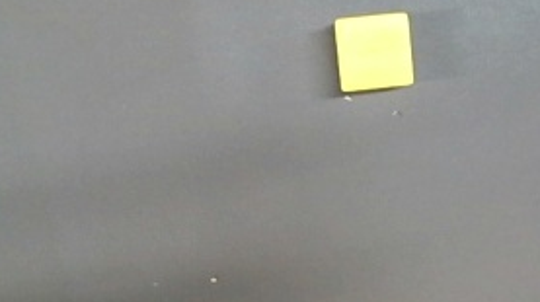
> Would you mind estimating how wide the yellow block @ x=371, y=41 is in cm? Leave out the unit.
4.9
